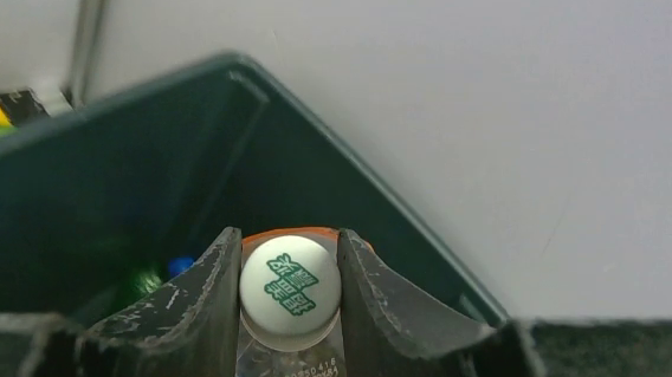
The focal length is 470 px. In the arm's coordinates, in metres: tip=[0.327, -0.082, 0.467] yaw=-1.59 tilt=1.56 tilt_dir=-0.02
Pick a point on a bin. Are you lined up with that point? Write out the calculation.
Bin: pixel (34, 219)
Going straight down, the gripper lands at: (292, 242)
Gap right in the image ~ -0.105 m
Gap up in the image ~ 0.095 m
Image right, in the arm's axes = (cos(yaw), sin(yaw)) = (cos(-1.59), sin(-1.59)) = (-0.019, -1.000)
Image up, in the arm's axes = (-sin(yaw), cos(yaw)) = (1.000, -0.019)
Move = gap right * image right + gap up * image up = -0.105 * (-0.019, -1.000) + 0.095 * (1.000, -0.019) = (0.097, 0.103) m
New position = tip + move = (0.327, -0.082) + (0.097, 0.103) = (0.424, 0.021) m
Length of the move = sqrt(0.097**2 + 0.103**2) = 0.141 m
Lined up (within 0.02 m)? 0.141 >= 0.02, so no
